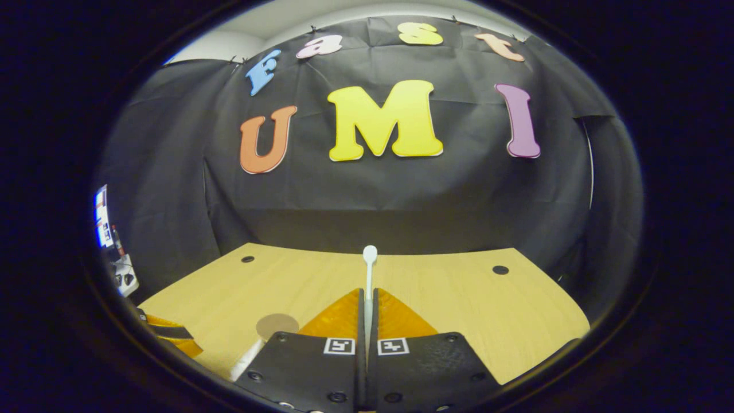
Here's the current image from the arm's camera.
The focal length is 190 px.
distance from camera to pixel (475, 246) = 53 cm
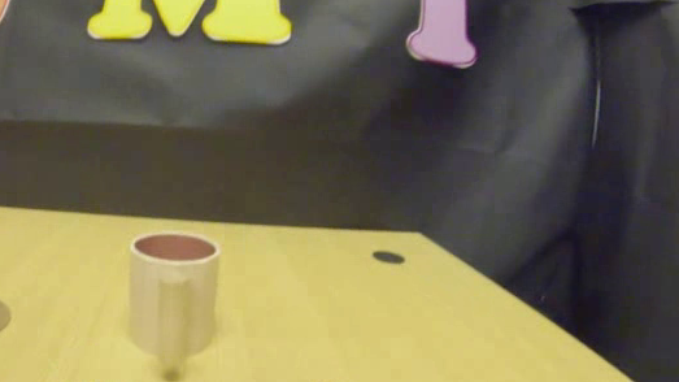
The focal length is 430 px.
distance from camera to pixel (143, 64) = 62 cm
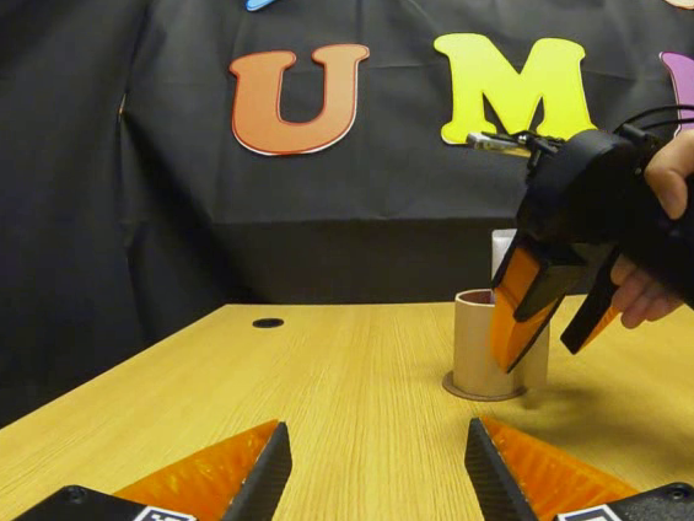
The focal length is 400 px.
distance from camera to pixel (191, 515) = 8 cm
